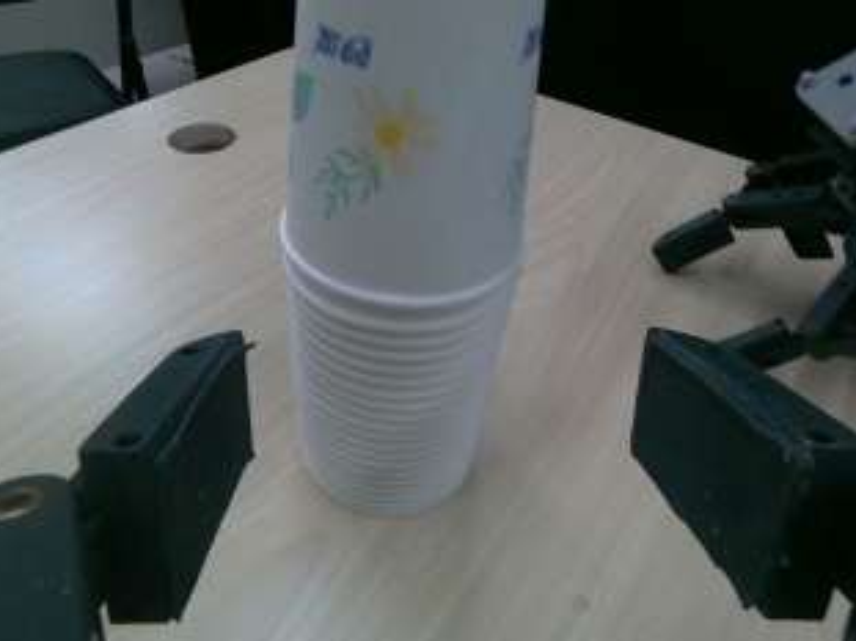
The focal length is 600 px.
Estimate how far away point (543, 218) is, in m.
0.384
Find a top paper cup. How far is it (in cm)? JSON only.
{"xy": [416, 67], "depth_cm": 12.4}
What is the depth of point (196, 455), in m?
0.078
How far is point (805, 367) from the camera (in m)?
0.300
